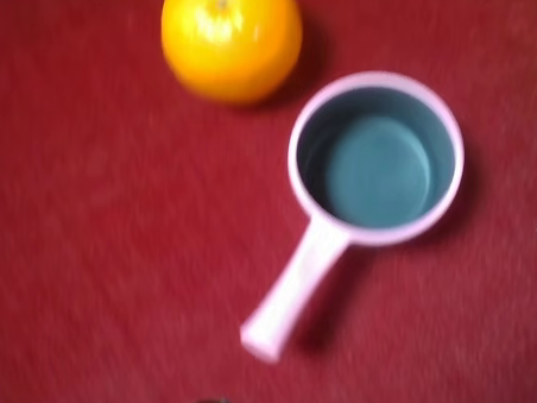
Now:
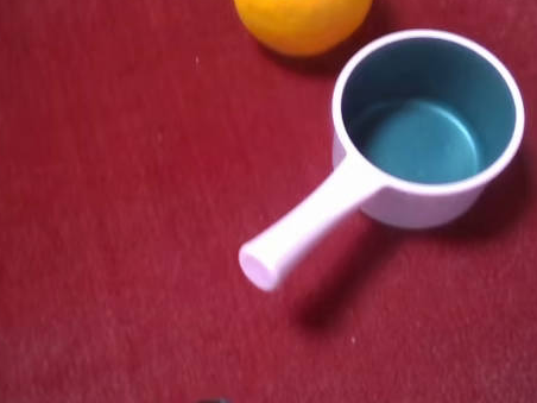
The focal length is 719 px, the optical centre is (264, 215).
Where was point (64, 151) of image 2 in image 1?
[56, 236]
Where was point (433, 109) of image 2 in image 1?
[380, 124]
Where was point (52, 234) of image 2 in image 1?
[67, 317]
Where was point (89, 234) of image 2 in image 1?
[100, 310]
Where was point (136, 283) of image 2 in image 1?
[152, 346]
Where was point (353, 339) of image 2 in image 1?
[349, 353]
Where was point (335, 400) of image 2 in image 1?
out of view
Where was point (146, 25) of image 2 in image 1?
[97, 90]
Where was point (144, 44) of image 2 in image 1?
[100, 111]
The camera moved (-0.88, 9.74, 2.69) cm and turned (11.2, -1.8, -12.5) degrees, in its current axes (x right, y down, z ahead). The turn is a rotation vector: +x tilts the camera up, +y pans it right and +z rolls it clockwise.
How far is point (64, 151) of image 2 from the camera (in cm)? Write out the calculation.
Same point in image 1: (56, 236)
Lens distortion: small
Without the rotation = (56, 236) rotated by (-11.2, 1.8, 12.5) degrees = (61, 333)
Disparity in y = 333 - 151 = 182 px
Pixels from centre = 333 - 215 = 118 px
Depth = (focal length * move down - pixels from centre * move ahead) / disparity = (719 * 9.74 - 118 * 2.69) / 182 = (7003.06 - 317.42) / 182 = 6685.64 / 182 = 36.7 cm
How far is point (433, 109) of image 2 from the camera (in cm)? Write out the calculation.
Same point in image 1: (380, 124)
Lens distortion: small
Without the rotation = (380, 124) rotated by (-11.2, 1.8, 12.5) degrees = (405, 294)
Disparity in y = 294 - 109 = 185 px
Pixels from centre = 294 - 215 = 79 px
Depth = (focal length * move down - pixels from centre * move ahead) / disparity = (719 * 9.74 - 79 * 2.69) / 185 = (7003.06 - 212.51) / 185 = 6790.55 / 185 = 36.7 cm
